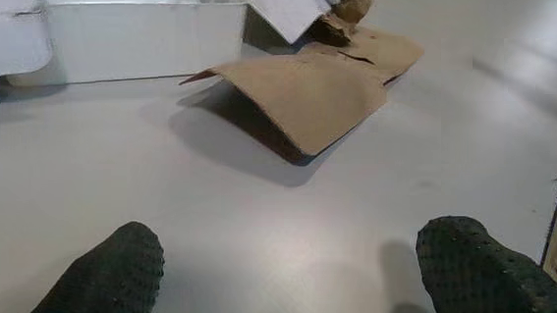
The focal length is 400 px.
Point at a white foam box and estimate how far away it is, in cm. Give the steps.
Position in the image: (127, 26)
Endpoints: (49, 30), (243, 30)
Size in the image = 243 - 49 = 194 px
True size ≈ 7.8 cm
Depth = focal length · true size / size in the image = 400 · 7.8 / 194 = 16.1 cm
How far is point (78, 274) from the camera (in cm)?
7.1
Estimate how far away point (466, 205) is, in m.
0.14
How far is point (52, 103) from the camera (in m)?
0.15
